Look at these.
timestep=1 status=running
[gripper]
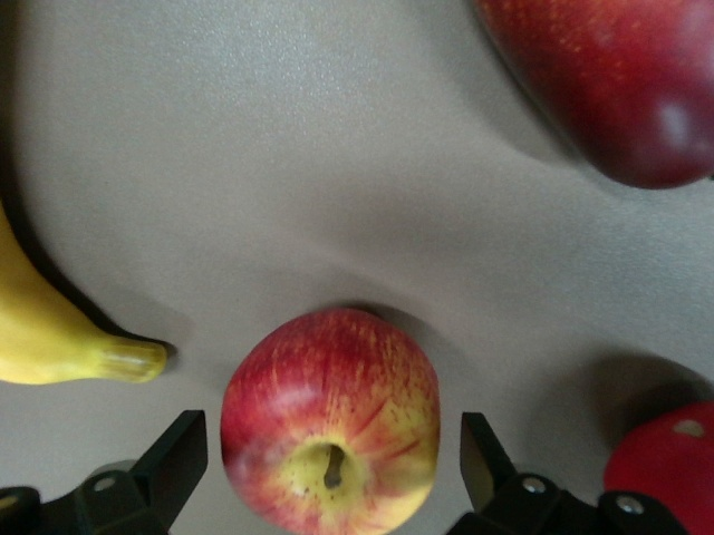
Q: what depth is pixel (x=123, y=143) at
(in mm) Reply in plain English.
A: Pixel (x=123, y=143) sits about 165 millimetres away.
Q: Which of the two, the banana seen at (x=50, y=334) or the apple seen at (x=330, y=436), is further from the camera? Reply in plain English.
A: I think the banana.
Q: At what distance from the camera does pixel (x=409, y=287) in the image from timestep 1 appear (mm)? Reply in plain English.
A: 173 millimetres from the camera.
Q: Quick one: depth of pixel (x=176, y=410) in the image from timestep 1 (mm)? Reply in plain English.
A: Maybe 201 millimetres.
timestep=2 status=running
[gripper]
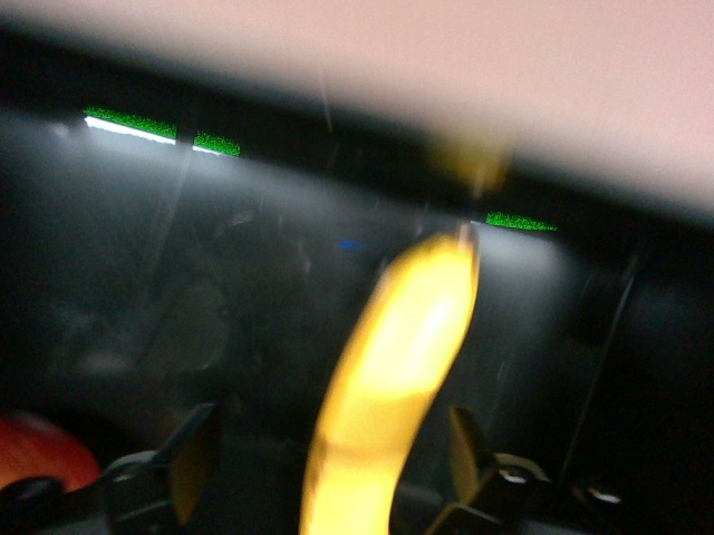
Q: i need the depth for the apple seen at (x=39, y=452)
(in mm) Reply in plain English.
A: Somewhere near 160 millimetres.
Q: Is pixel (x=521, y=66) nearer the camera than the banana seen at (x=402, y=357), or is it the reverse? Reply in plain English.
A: The banana seen at (x=402, y=357) is the nearer one.
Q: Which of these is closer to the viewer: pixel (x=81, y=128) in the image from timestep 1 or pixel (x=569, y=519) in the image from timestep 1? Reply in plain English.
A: Pixel (x=569, y=519) in the image from timestep 1 sits closer.
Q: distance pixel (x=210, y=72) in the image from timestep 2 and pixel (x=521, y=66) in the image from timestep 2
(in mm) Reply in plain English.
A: Close to 126 millimetres.
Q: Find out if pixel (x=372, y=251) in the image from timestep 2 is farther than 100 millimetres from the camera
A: Yep.
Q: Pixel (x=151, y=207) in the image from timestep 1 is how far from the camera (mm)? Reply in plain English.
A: The camera is 172 millimetres from pixel (x=151, y=207) in the image from timestep 1.
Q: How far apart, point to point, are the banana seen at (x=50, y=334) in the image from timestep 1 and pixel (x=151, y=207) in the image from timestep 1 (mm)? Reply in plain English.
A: ~62 millimetres
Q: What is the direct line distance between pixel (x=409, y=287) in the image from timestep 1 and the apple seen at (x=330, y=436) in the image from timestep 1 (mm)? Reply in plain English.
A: That's roughly 71 millimetres.
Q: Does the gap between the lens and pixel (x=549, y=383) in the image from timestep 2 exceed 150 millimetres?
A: Yep.
